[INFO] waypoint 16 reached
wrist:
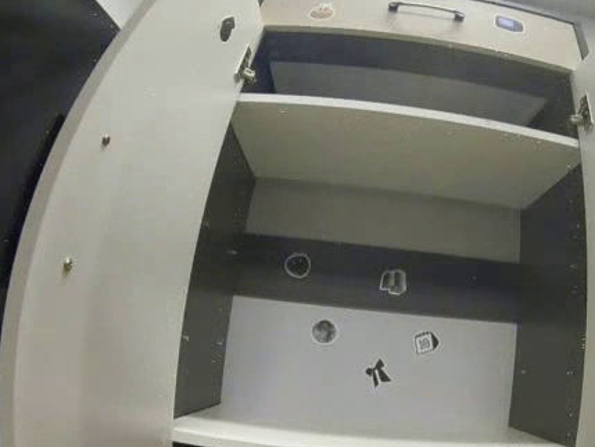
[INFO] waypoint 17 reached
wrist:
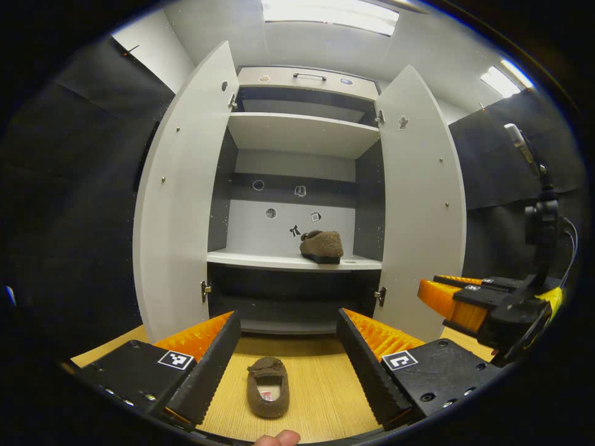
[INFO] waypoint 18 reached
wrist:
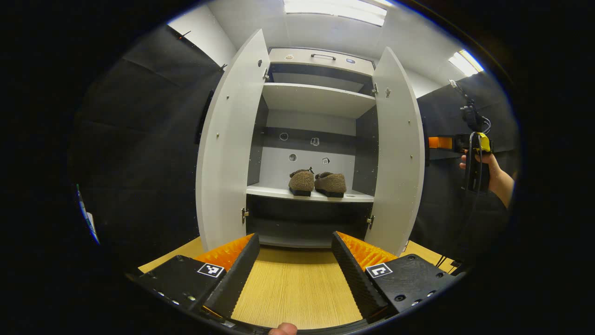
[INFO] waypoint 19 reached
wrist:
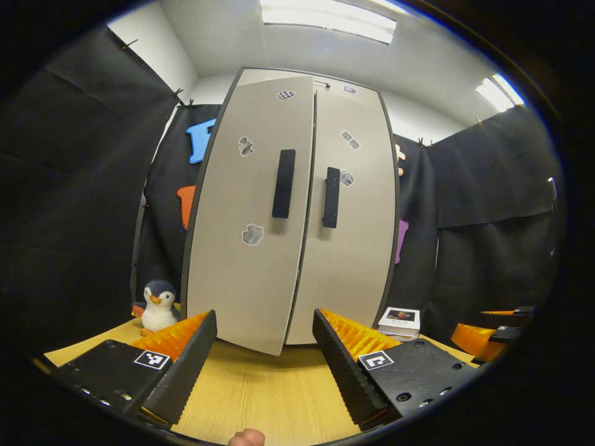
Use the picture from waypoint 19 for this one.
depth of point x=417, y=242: 81 centimeters
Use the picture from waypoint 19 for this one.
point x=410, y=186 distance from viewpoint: 81 centimeters
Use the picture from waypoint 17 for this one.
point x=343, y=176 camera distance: 81 centimeters
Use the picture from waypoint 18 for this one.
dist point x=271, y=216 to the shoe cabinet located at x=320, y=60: 91 centimeters
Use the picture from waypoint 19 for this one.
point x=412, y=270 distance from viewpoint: 81 centimeters
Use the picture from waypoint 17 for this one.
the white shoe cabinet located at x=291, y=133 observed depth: 64 centimeters
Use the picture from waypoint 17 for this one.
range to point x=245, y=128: 61 centimeters
